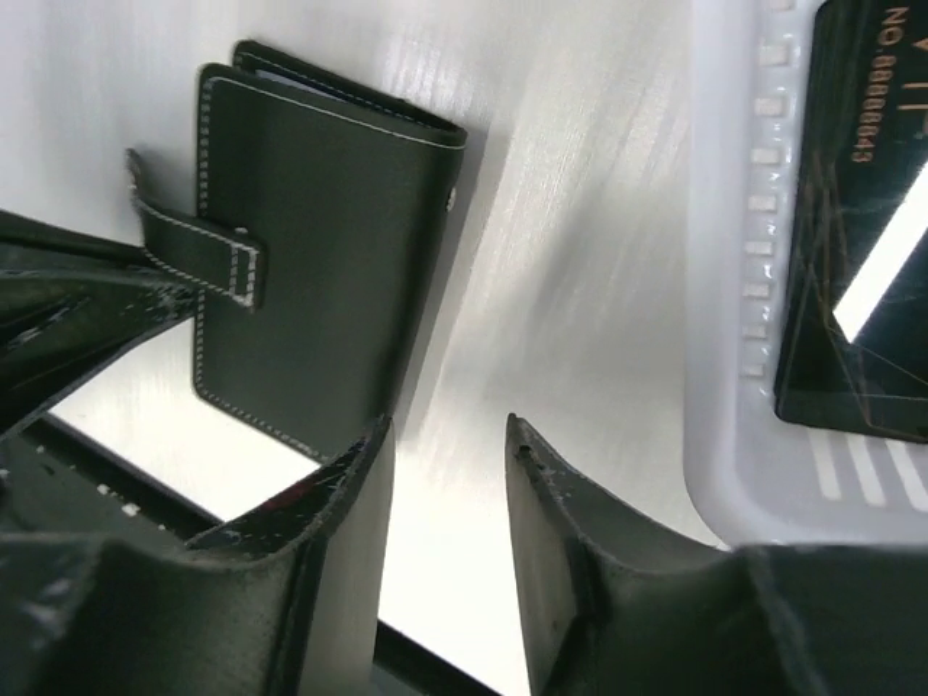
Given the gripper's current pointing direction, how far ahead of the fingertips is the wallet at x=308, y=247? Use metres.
0.039 metres
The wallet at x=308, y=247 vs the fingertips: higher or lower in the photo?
Higher
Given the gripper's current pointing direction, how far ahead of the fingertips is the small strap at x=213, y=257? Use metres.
0.046 metres
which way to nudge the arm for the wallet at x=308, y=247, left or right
Left
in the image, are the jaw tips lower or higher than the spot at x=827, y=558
Higher
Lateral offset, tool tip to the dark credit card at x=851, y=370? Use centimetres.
Right: 8.5 centimetres
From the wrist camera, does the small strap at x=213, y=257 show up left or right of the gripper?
Left
